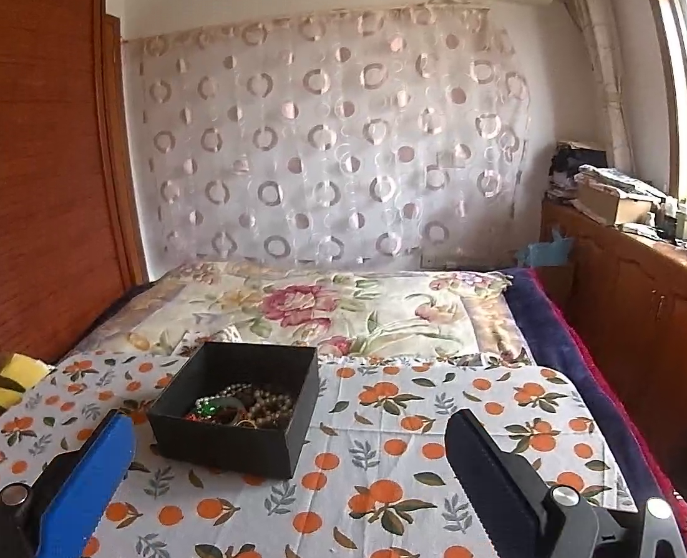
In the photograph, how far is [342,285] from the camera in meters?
1.406

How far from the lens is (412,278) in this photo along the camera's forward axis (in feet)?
4.737

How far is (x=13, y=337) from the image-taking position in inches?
29.43

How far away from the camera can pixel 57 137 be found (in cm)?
91.1

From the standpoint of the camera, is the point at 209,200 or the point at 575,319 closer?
the point at 575,319

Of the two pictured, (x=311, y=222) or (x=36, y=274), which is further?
(x=311, y=222)

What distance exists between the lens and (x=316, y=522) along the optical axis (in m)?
0.243

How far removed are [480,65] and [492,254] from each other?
1102mm

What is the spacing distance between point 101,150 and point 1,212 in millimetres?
530

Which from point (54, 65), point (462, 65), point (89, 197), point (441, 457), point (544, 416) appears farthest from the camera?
point (462, 65)

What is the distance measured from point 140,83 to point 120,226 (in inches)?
50.37

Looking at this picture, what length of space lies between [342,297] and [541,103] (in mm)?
1713

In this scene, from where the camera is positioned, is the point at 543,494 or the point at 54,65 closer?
the point at 543,494

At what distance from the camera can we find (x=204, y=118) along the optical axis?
6.655 feet

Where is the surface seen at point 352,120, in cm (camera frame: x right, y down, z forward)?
(7.1, -87.6, 201.0)

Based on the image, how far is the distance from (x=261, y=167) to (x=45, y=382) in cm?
190.0

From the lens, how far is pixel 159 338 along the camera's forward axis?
3.268ft

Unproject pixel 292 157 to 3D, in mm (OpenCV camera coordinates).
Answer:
(-276, -692, 2097)

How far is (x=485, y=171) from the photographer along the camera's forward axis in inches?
79.72

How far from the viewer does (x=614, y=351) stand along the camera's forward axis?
132.1 cm

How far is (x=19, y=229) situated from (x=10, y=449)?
81.4cm

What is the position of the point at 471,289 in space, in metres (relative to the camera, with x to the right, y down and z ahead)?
(0.466, 0.034, 1.344)

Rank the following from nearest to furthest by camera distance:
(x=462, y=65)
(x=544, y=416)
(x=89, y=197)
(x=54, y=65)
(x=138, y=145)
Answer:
(x=544, y=416), (x=54, y=65), (x=89, y=197), (x=462, y=65), (x=138, y=145)
